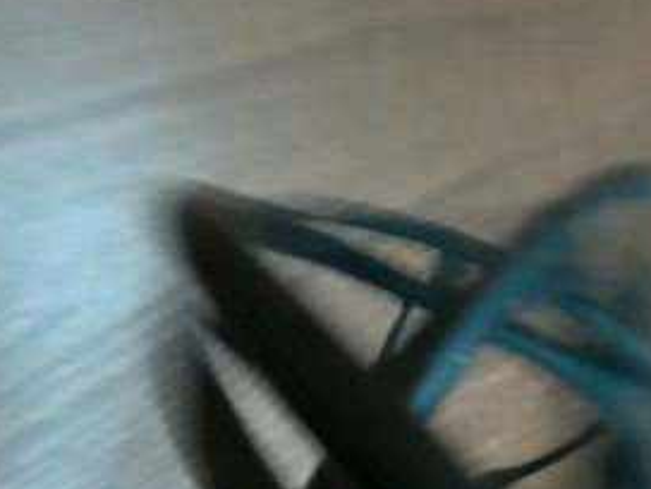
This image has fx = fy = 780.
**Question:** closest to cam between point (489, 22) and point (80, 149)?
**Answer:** point (80, 149)

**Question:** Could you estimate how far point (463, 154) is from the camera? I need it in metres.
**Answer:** 0.48m

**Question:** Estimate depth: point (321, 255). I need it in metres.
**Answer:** 0.42m

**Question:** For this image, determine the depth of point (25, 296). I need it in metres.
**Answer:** 0.35m

